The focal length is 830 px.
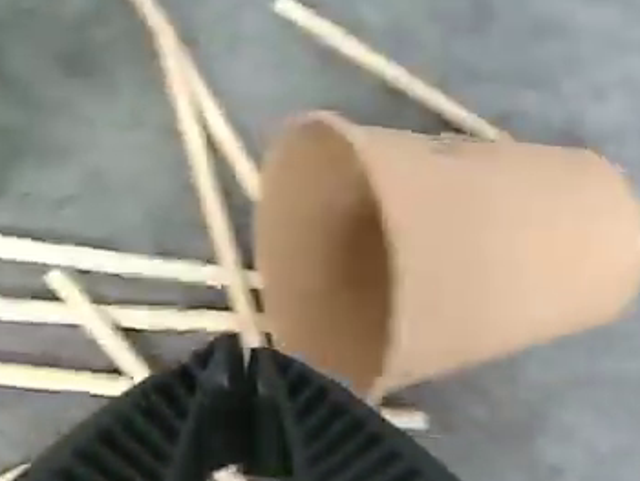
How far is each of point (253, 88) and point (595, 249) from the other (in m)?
0.111

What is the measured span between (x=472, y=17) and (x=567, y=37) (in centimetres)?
3.4

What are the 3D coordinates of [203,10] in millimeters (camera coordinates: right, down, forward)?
(-36, -71, 252)

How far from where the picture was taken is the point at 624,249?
8.29 inches

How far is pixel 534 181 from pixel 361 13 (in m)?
0.096

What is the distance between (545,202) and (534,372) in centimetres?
8.5

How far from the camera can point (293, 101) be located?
255mm

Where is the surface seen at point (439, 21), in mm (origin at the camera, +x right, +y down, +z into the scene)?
(39, -71, 270)

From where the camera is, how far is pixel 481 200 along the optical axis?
0.185 metres

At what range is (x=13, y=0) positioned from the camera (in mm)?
239

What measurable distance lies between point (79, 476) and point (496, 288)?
0.112 metres

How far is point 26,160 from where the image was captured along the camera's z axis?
0.235 meters

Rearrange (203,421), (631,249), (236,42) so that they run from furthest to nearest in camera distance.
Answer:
1. (236,42)
2. (631,249)
3. (203,421)

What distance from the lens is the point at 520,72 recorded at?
0.274 m

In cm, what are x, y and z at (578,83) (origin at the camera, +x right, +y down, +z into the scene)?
(8.6, -5.2, 27.9)

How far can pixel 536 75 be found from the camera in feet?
0.904

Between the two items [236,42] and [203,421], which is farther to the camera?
[236,42]

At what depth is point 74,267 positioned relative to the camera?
0.234 meters

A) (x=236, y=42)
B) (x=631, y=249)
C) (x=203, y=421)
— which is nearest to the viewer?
(x=203, y=421)

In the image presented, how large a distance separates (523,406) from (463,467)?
0.027 metres

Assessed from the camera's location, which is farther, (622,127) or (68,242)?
(622,127)

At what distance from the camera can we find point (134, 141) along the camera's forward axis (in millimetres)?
243

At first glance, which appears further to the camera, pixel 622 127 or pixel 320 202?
pixel 622 127
